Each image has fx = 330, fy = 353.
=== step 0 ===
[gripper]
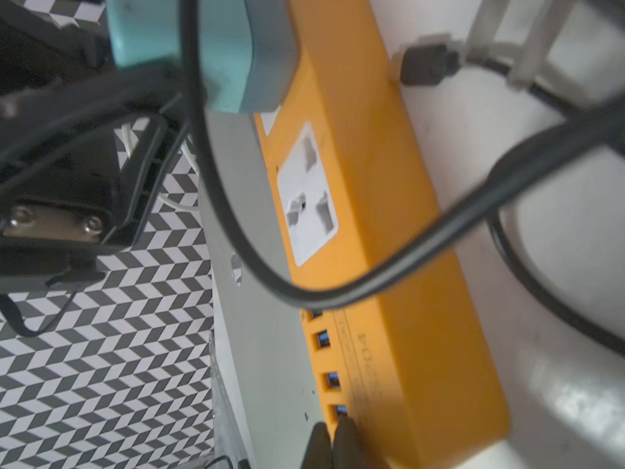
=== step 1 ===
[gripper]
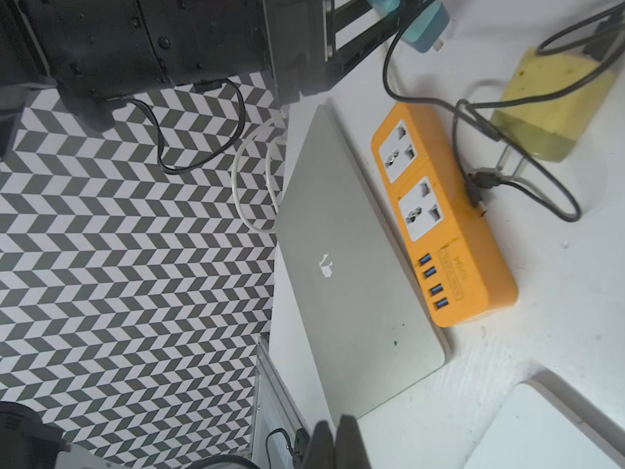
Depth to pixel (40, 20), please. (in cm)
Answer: 15.3 cm
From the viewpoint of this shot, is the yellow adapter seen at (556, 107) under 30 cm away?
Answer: Yes
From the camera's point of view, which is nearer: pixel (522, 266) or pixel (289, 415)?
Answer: Pixel (522, 266)
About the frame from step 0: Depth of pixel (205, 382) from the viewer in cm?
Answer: 61.5 cm
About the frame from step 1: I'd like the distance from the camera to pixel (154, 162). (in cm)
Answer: 50.4 cm
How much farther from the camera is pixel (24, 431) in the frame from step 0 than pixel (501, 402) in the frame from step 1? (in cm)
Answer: 27.5 cm
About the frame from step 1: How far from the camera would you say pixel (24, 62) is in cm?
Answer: 15.6 cm
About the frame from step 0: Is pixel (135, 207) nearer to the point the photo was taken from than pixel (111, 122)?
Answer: No
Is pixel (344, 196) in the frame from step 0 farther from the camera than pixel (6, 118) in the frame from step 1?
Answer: No
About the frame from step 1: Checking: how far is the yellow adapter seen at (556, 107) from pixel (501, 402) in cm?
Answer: 16.6 cm
